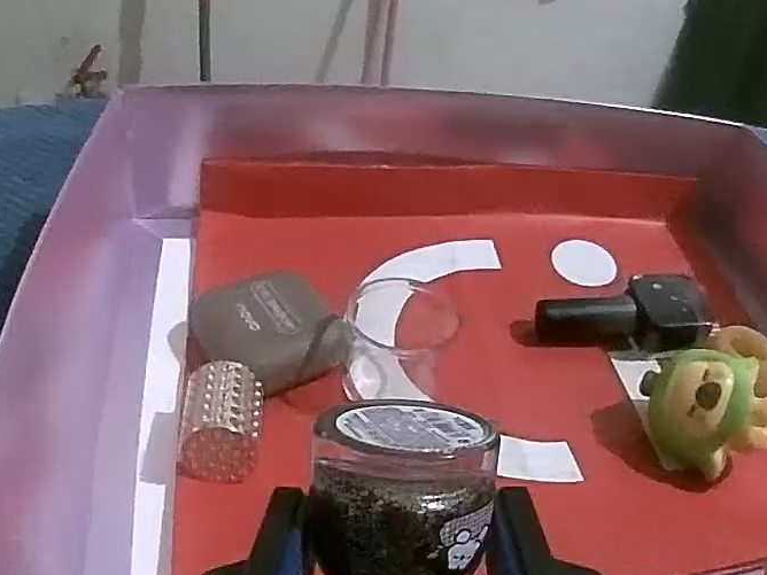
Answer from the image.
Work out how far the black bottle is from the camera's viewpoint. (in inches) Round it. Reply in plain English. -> It's about 11 inches away.
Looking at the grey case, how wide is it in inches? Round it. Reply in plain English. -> Somewhere near 2 inches.
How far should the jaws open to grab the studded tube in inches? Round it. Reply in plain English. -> Something like 1 inch.
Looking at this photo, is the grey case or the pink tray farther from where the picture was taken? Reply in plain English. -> Probably the grey case.
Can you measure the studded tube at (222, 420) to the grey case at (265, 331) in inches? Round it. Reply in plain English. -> ~2 inches
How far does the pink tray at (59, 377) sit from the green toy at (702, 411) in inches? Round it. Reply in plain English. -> It's about 8 inches.
